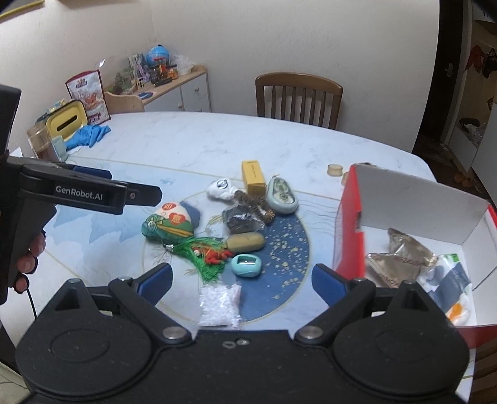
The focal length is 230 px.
Q1. check: width of the yellow box < 90 millimeters? Yes or no?
A1. yes

Q2. Work out which of the green embroidered pouch and the yellow box is closer to the camera. Use a full sentence.
A2. Weighing the green embroidered pouch against the yellow box for camera distance, the nearer is the green embroidered pouch.

Q3. Which is further off, the yellow container or the green tassel? Use a full sentence.
A3. Comparing how far the yellow container and the green tassel are from the camera, the farther is the yellow container.

